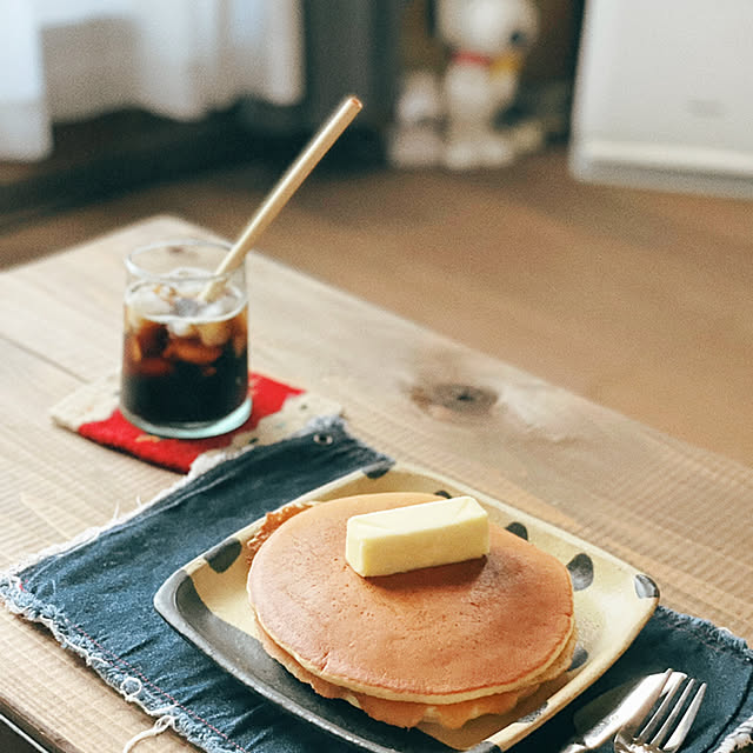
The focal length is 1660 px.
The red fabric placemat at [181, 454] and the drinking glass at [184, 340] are 2.5 inches apart.
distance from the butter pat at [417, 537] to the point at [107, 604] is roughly 6.2 inches
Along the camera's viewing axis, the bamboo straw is 34.1 inches out.
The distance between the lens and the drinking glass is 35.8 inches.
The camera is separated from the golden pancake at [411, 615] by 28.5 inches.
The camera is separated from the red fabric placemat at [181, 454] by 35.6 inches.
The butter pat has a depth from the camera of 29.1 inches.
